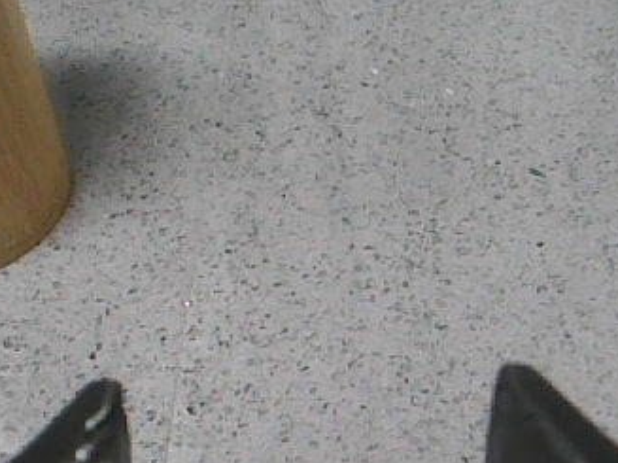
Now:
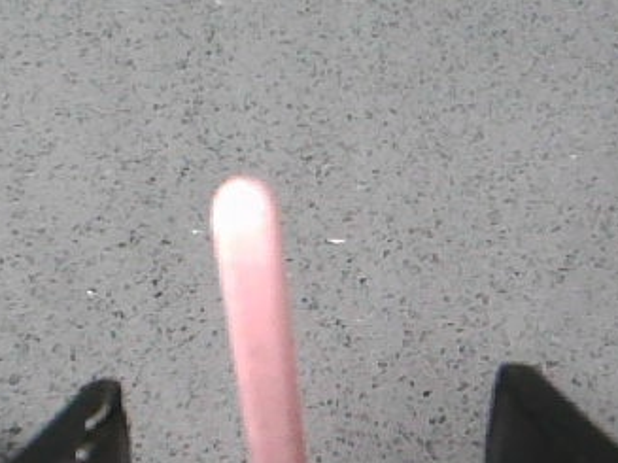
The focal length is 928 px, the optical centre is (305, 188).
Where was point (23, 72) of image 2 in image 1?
out of view
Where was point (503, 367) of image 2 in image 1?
on the gripper
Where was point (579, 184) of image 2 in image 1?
out of view
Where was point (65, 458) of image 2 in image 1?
on the gripper
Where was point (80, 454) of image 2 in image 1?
on the gripper
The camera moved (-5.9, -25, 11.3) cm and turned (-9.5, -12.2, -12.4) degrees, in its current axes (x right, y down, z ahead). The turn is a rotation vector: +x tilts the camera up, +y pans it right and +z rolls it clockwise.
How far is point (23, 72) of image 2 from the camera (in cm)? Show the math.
Same point in image 1: out of view, so can't triangulate
Depth ≈ 39.4 cm
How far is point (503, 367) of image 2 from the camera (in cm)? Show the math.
Same point in image 1: it moves with the camera, so can't triangulate
Depth ≈ 11.4 cm
